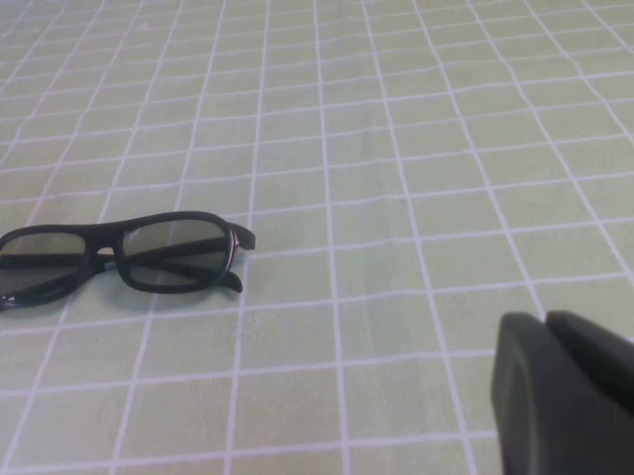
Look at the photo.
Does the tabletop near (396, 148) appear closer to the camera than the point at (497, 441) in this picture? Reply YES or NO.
NO.
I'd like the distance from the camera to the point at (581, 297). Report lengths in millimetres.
294
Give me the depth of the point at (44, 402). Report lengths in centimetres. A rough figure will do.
29
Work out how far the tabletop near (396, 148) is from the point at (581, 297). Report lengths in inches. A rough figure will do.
7
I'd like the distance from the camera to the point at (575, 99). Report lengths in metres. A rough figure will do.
0.43
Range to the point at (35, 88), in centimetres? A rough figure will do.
55
